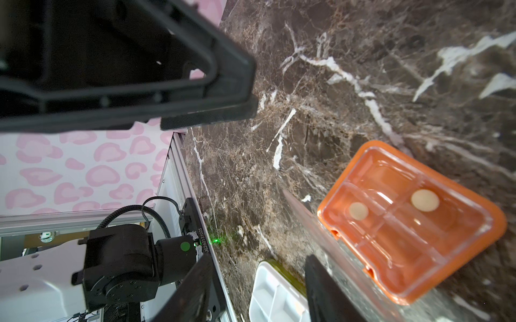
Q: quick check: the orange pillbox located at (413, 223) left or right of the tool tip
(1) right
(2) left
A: 1
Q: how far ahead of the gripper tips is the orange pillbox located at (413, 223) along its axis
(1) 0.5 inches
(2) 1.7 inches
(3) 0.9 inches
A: 1
